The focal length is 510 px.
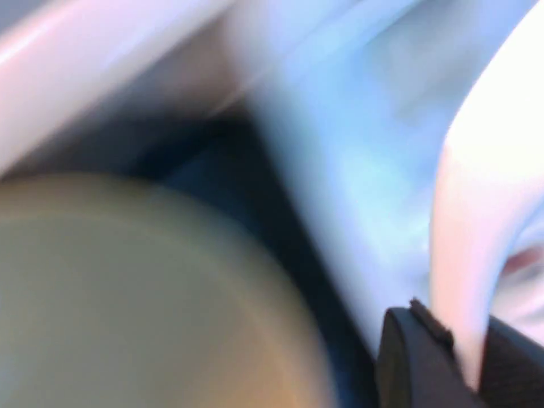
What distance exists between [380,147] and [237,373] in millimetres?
125

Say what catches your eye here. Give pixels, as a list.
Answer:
- spoon (460, 255)

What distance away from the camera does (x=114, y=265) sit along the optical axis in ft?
0.778

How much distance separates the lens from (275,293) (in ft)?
0.917

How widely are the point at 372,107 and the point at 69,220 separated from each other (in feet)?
0.499

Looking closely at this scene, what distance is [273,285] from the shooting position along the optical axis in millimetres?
280

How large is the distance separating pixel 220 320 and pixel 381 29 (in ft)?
0.543

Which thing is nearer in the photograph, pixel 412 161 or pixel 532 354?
pixel 532 354

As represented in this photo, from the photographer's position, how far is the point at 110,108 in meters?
0.247

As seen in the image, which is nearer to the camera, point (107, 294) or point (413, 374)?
point (413, 374)

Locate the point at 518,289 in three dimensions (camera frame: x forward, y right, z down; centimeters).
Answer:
(25.7, 12.0, 4.2)

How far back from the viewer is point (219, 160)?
27.7 centimetres

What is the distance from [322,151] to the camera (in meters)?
0.249

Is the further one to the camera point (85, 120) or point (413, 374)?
point (85, 120)

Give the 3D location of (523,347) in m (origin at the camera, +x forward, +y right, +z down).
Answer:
(0.088, 0.042, 0.024)

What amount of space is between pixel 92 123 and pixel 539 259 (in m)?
0.225

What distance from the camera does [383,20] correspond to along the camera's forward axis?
0.268m

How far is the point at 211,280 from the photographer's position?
225 millimetres
